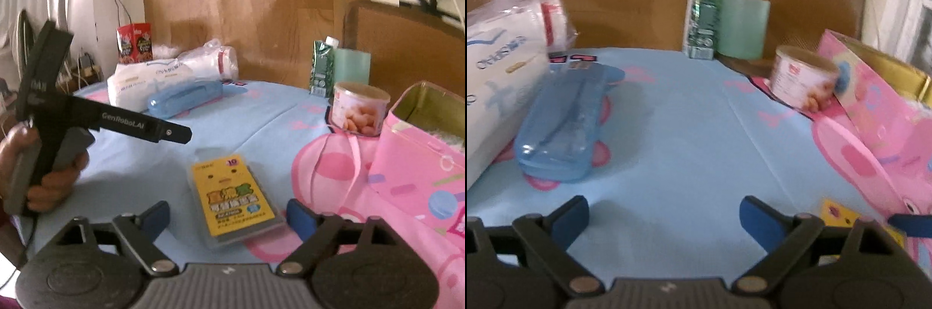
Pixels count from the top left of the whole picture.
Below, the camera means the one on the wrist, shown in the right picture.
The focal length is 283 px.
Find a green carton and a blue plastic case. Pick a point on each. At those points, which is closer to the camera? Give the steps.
Green carton: at (702, 18), depth ≈ 40.4 cm
Blue plastic case: at (562, 132), depth ≈ 17.6 cm
Compare the depths: 17.6 < 40.4
Closer: blue plastic case
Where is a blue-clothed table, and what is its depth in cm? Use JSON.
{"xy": [680, 139], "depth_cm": 22.7}
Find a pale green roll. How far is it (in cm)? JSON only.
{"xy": [743, 25], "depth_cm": 40.9}
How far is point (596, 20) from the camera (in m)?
0.44
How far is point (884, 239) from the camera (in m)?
0.07
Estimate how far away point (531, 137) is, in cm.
16.5
